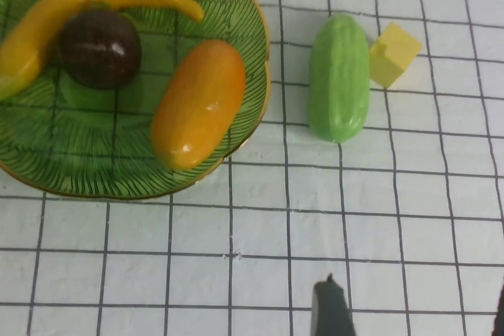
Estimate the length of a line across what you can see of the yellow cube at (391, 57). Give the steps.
Real span ≈ 3.8 cm
Endpoints: (373, 43), (407, 69)
Apparent span = √((407 - 373)² + (69 - 43)²) = 43 px
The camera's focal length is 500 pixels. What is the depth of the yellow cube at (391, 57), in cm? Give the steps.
Distance from the camera = focal length × real span / apparent span = 500 × 3.8 / 43 = 44.2 cm
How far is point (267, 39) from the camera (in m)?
0.42
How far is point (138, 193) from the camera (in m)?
0.38
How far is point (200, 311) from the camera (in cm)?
38.5
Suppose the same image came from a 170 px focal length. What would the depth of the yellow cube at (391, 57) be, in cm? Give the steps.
Distance from the camera = focal length × real span / apparent span = 170 × 3.8 / 43 = 15.0 cm
